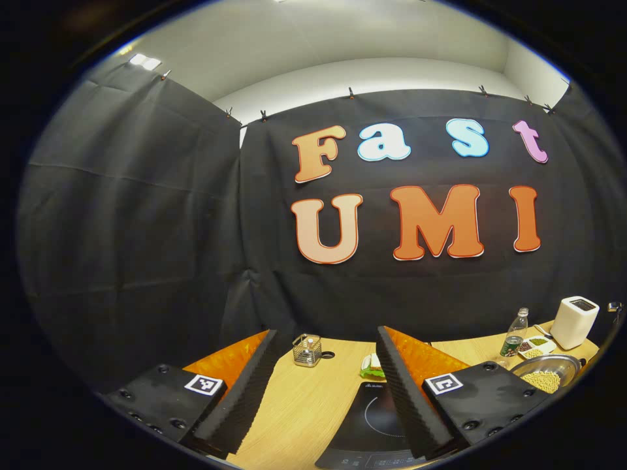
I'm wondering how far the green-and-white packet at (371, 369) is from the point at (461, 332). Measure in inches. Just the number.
17.2
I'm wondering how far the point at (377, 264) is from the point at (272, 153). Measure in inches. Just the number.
32.9
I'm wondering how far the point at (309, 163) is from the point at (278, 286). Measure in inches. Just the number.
26.2
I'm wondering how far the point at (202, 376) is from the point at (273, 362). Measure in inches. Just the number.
2.2
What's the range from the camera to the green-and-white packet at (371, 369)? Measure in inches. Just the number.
17.5
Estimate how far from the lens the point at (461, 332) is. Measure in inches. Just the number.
22.4
